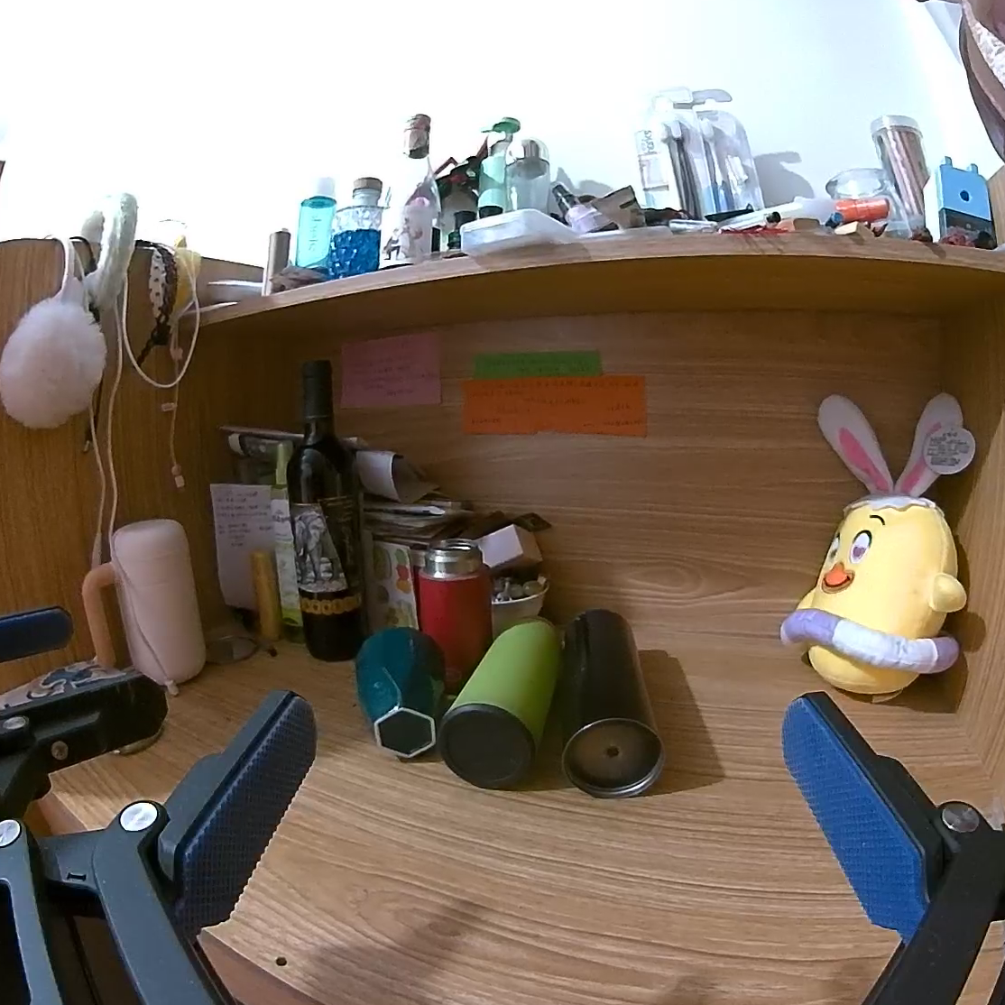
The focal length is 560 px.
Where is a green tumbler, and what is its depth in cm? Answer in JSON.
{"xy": [489, 739], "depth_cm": 33.7}
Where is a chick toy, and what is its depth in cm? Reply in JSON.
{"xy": [870, 621], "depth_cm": 38.4}
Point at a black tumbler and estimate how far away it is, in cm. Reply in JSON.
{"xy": [603, 710], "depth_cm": 33.5}
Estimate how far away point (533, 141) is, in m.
0.427
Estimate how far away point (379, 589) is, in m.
0.585
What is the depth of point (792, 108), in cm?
43.8
